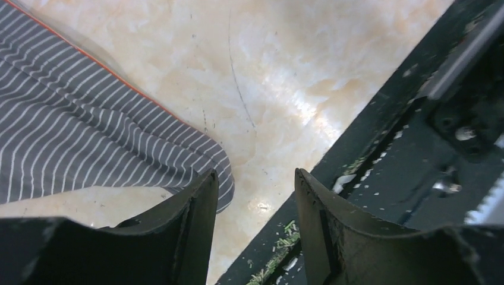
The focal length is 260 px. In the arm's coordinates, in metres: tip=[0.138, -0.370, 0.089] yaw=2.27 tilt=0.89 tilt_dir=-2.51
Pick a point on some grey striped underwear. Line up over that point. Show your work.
Grey striped underwear: at (90, 135)
Spot straight below the gripper: (248, 166)
Offset right in the image ≈ -0.131 m
Offset up in the image ≈ 0.026 m
Image right, in the arm's axes = (cos(yaw), sin(yaw)) = (cos(2.27), sin(2.27)) = (-0.644, 0.765)
Image up, in the arm's axes = (-sin(yaw), cos(yaw)) = (-0.765, -0.644)
Move = offset right · image right + offset up · image up = -0.131 · (-0.644, 0.765) + 0.026 · (-0.765, -0.644) = (0.064, -0.117) m
Target = tip + move = (0.138, -0.370) + (0.064, -0.117) = (0.202, -0.487) m
Length of the move = √(0.064² + (-0.117)²) = 0.133 m
Lined up before the move (within 0.02 m)? 0.133 ≥ 0.02, so no
